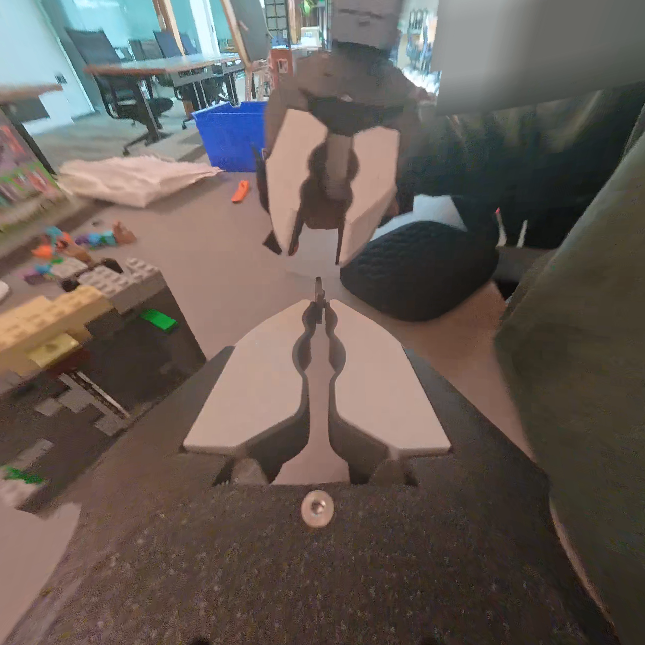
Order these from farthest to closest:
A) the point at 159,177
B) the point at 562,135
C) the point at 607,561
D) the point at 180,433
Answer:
the point at 159,177 > the point at 562,135 > the point at 607,561 > the point at 180,433

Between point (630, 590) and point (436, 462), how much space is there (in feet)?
0.492

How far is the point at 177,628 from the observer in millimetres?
37

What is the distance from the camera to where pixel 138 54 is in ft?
13.019

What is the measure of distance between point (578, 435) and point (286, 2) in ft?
18.847

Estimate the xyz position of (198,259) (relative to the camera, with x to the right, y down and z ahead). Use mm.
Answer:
(-156, -80, 341)

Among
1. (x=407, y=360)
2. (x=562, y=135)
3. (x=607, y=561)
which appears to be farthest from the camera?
(x=562, y=135)

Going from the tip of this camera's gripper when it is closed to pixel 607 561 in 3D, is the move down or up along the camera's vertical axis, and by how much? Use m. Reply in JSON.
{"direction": "down", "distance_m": 0.122}

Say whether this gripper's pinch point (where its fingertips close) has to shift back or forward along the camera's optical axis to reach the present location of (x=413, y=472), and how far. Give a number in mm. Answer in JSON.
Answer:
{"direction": "back", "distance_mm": 84}

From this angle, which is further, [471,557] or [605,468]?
[605,468]

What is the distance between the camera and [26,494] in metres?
0.149

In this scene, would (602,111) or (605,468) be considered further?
(602,111)

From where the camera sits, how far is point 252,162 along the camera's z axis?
1.815ft

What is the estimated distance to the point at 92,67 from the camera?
90.91 inches

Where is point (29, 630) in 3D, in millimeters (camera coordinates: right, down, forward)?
(-42, 44, 39)

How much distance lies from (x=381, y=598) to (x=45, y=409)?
0.605 feet

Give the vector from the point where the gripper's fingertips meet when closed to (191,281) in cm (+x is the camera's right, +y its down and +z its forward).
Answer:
(-14.8, -3.8, 16.6)

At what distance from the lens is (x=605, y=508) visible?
0.430 feet

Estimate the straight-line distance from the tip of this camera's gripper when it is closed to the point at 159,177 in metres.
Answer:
0.475

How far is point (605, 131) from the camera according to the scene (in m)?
0.234

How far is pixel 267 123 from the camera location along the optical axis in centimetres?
15.7

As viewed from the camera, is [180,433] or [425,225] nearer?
[180,433]

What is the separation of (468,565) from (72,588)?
62 mm

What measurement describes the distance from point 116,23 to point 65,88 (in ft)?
3.969

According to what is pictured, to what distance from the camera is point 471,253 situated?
306 millimetres

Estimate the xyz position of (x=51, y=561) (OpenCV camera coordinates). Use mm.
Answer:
(-142, 126, 142)

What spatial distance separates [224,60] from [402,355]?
4.380 meters
